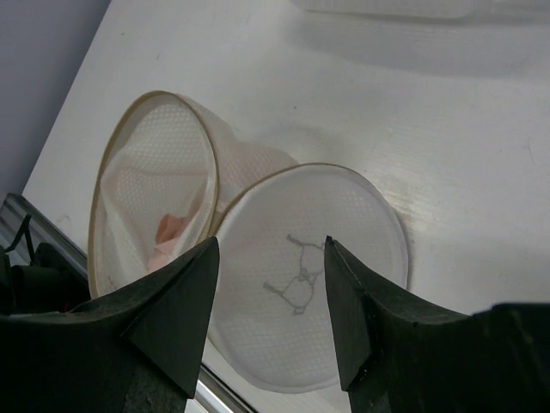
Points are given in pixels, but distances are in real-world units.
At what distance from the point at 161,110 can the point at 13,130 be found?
1.757 feet

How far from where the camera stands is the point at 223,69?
434mm

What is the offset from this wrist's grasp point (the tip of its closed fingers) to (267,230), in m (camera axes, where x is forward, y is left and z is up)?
(0.072, 0.004, 0.002)

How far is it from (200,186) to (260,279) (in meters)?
0.12

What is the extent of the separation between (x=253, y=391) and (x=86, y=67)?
2.048 feet

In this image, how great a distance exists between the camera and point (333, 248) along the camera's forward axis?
13.0 cm

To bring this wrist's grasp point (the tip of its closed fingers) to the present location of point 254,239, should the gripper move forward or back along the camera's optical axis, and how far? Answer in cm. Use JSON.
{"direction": "forward", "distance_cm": 6.9}

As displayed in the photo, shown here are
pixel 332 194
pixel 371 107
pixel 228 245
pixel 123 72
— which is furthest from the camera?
pixel 123 72

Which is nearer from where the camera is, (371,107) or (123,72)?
(371,107)

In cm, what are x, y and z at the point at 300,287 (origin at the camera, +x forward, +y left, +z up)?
(23.8, -1.3, -5.8)

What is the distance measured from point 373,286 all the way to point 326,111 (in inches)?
10.94

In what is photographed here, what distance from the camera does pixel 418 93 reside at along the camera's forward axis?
30.1cm

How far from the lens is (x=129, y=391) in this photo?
69 millimetres

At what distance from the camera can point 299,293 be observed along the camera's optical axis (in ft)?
0.78

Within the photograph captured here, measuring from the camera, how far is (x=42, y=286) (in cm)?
43.8

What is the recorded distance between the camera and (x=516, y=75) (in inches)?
10.43

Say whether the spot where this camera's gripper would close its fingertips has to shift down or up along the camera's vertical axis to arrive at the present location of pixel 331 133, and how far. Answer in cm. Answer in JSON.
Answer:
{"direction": "up", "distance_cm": 8.8}

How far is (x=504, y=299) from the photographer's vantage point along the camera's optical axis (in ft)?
0.77

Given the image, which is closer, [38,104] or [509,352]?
[509,352]

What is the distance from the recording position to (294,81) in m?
0.37

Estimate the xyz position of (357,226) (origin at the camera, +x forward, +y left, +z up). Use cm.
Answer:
(25.2, -5.6, -1.6)

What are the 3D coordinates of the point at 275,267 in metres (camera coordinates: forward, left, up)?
(0.227, 0.004, -0.042)

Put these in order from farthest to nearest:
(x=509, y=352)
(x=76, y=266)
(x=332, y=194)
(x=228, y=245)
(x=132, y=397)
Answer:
(x=76, y=266)
(x=332, y=194)
(x=228, y=245)
(x=132, y=397)
(x=509, y=352)

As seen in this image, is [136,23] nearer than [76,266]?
No

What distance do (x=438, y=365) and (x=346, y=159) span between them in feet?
0.93

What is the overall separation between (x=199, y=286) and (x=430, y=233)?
8.34 inches

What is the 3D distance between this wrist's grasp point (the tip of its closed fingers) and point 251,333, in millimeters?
98
